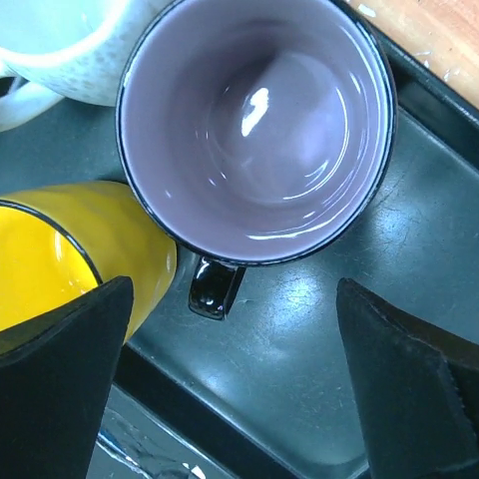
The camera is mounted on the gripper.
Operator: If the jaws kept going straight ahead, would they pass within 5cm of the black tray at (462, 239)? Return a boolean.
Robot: false
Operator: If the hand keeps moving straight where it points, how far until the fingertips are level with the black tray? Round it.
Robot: The black tray: 5cm.
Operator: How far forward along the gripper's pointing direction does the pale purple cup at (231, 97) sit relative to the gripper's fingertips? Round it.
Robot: 6cm in the pointing direction.
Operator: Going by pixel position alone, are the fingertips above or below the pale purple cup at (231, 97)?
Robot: The fingertips appear below the pale purple cup at (231, 97) in the picture.
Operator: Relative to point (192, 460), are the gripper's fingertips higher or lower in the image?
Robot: In the image, the gripper's fingertips appear higher than point (192, 460).
